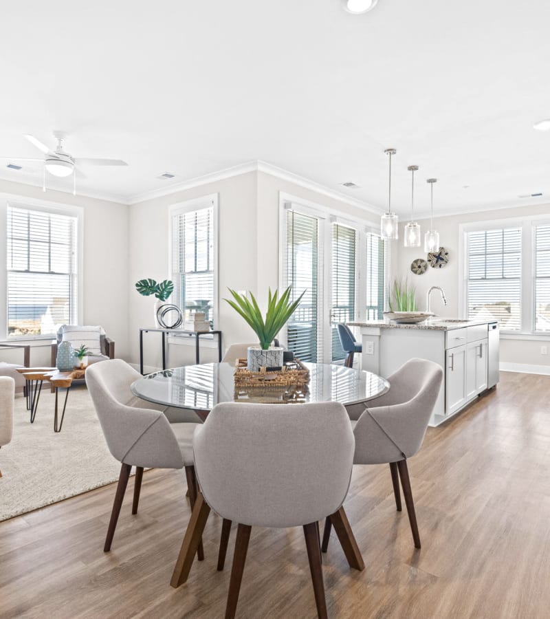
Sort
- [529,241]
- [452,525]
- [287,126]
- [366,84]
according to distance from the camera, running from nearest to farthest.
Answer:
[452,525]
[366,84]
[287,126]
[529,241]

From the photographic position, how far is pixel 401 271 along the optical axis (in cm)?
780

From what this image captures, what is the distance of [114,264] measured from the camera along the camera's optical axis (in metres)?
6.33

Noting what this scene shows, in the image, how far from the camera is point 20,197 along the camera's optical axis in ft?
17.5

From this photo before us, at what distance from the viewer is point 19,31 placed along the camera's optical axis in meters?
2.46

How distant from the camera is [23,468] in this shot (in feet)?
9.13

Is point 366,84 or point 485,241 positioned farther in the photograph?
point 485,241

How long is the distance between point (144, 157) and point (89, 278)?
7.35 ft

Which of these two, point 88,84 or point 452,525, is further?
point 88,84

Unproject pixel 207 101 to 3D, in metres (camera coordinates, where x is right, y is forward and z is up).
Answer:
(-0.53, 3.33, 1.62)

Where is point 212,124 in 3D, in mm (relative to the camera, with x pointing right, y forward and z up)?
(-554, 3766, 1627)

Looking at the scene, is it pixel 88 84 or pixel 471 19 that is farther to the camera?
pixel 88 84

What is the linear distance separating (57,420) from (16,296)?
2.47 m

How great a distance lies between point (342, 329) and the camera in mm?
5227

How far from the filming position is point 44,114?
3520mm

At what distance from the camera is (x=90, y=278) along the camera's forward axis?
19.8 feet

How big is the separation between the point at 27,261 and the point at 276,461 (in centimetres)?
533

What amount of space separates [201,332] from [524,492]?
3.48 m

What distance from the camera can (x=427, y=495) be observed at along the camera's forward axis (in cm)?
247

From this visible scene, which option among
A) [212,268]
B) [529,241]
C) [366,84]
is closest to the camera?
[366,84]

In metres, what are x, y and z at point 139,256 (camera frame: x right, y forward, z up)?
(-2.01, 6.32, 0.79)

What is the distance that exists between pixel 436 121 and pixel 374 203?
3.18m

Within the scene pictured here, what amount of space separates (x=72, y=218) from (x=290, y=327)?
3352 millimetres
